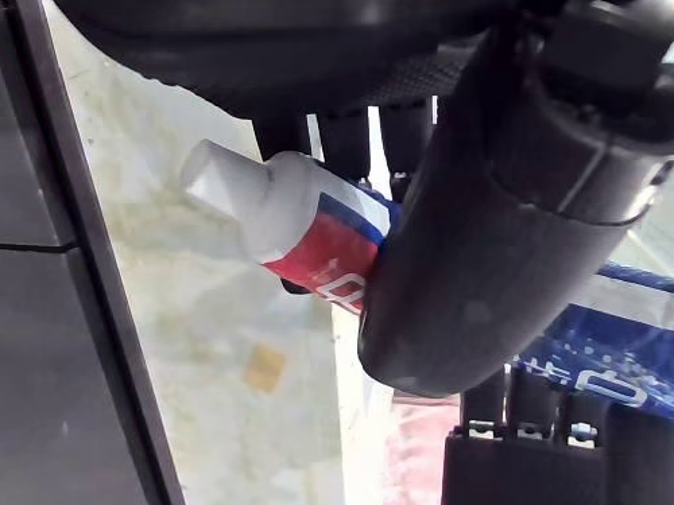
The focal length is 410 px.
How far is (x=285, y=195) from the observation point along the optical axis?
87 millimetres

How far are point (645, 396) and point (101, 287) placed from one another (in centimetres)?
32.0

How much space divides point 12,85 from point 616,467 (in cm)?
33.9

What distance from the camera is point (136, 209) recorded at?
0.26 m

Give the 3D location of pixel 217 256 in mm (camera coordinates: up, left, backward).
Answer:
(-2, 71, -258)

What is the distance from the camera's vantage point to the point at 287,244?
8.6 centimetres

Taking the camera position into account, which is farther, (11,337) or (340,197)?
(11,337)

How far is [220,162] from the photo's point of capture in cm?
8.8

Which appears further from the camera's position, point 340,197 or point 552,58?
point 340,197

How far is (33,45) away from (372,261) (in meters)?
0.26

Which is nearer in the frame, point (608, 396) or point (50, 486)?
point (608, 396)

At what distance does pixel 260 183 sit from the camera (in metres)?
0.09

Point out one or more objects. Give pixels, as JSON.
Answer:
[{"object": "tube", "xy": [314, 232]}]

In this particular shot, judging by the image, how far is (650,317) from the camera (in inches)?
3.35

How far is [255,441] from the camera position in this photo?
0.31 meters

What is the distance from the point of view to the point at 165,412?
12.83 inches

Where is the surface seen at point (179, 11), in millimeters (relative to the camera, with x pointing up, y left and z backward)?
(28, 18, -48)

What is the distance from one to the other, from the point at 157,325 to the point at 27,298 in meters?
0.11
